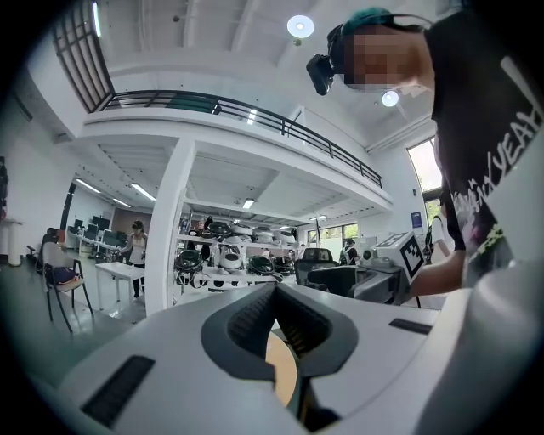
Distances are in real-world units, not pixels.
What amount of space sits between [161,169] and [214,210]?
191.0 cm

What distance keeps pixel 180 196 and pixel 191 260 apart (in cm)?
75.1

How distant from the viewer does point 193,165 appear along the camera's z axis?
220.0cm

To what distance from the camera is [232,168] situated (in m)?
2.351

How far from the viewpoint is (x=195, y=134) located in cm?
135.5

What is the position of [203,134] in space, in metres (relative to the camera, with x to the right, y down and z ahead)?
(-0.932, -1.118, 1.396)

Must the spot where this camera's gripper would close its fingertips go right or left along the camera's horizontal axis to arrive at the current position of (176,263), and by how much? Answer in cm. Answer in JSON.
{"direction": "left", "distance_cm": 110.4}

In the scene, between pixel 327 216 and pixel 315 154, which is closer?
pixel 315 154

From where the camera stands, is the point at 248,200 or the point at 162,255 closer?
the point at 162,255

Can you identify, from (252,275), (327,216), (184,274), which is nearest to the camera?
(184,274)

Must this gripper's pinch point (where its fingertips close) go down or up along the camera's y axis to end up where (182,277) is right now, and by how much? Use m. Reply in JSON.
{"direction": "down", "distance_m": 0.572}

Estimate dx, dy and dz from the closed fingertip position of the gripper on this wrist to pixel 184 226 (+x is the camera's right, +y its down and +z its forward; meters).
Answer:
(-1.032, 0.031, 1.178)

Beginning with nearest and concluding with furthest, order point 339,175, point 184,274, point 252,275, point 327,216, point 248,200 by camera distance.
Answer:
point 184,274 → point 252,275 → point 339,175 → point 248,200 → point 327,216

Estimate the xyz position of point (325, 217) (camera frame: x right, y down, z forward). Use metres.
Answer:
(1.852, -0.039, 4.412)

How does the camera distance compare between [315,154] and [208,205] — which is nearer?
[208,205]

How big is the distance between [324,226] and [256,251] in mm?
3638

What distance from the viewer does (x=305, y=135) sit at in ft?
7.895

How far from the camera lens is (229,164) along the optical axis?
223.0cm

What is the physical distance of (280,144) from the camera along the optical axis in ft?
5.847

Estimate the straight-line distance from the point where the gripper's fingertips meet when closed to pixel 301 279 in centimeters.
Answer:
140.0

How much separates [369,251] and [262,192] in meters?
3.066

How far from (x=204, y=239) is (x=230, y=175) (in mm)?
1714

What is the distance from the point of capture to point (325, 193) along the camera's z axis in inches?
125.61

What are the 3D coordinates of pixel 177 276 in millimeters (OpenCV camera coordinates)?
(-1021, 608, 1101)

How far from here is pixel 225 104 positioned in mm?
1794

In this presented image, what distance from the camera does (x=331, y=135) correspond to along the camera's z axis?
317.6 centimetres

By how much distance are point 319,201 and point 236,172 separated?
2517 mm
